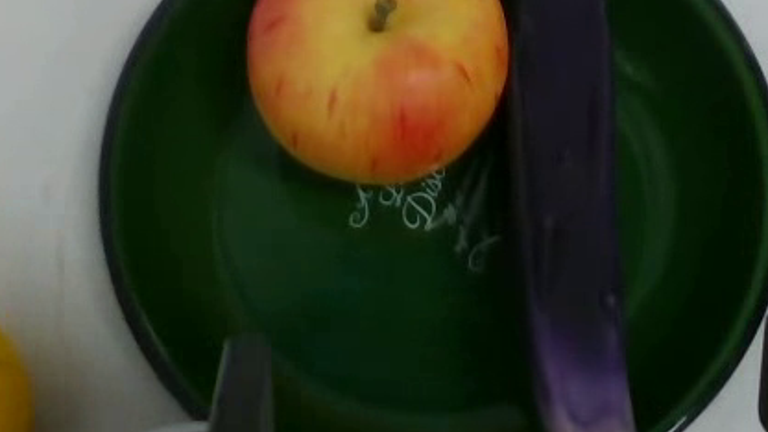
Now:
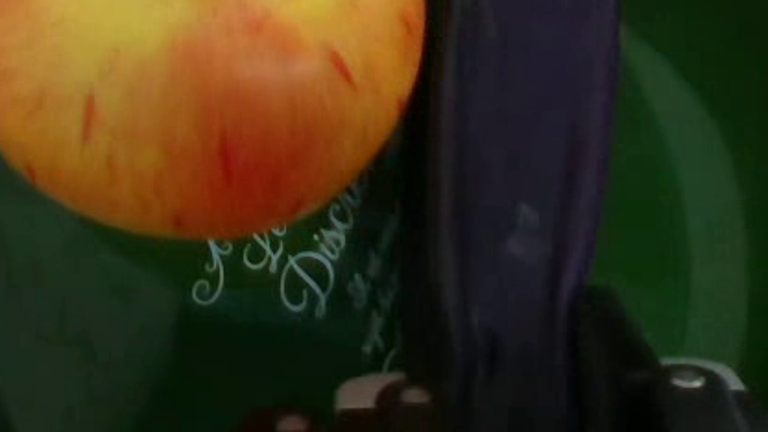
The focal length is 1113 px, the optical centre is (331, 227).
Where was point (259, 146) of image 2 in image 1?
[420, 116]
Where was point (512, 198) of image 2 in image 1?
[561, 148]
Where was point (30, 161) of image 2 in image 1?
[297, 131]
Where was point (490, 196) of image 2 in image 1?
[548, 148]
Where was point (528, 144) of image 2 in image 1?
[569, 119]
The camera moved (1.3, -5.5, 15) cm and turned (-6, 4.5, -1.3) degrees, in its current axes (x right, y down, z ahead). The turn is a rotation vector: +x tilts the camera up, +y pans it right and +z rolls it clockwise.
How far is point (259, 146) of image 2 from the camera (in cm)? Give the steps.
Match in image 1: (420, 116)
Lens distortion: small
With the camera's turn undone = (420, 116) rotated by (6, -4.5, 1.3) degrees = (337, -2)
Disparity in y = -2 - 146 = -148 px
Pixels from centre = -2 - 227 = -229 px
Depth = (focal length × move down - pixels from centre × move ahead) / disparity = (1113 × (-5.5) - (-229) × 15) / (-148) = (-6121.5 - (-3435)) / (-148) = -2686.5 / (-148) = 18.2 cm
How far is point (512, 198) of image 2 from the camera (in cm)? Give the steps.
Match in image 1: (561, 148)
Lens distortion: small
With the camera's turn undone = (561, 148) rotated by (6, -4.5, 1.3) degrees = (476, 36)
Disparity in y = 36 - 198 = -162 px
Pixels from centre = 36 - 227 = -191 px
Depth = (focal length × move down - pixels from centre × move ahead) / disparity = (1113 × (-5.5) - (-191) × 15) / (-162) = (-6121.5 - (-2865)) / (-162) = -3256.5 / (-162) = 20.1 cm
